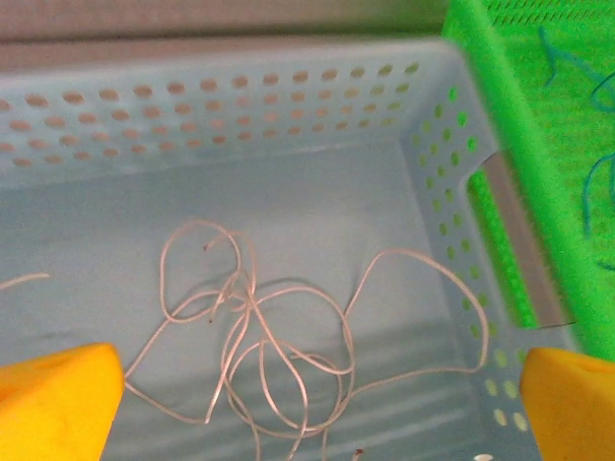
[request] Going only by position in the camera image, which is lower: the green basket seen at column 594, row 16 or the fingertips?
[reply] In the camera image, the fingertips appear lower than the green basket seen at column 594, row 16.
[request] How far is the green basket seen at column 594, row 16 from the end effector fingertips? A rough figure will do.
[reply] About 365 mm from the green basket.
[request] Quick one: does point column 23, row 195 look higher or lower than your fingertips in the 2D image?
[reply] In the 2D image, point column 23, row 195 appears higher than the fingertips.
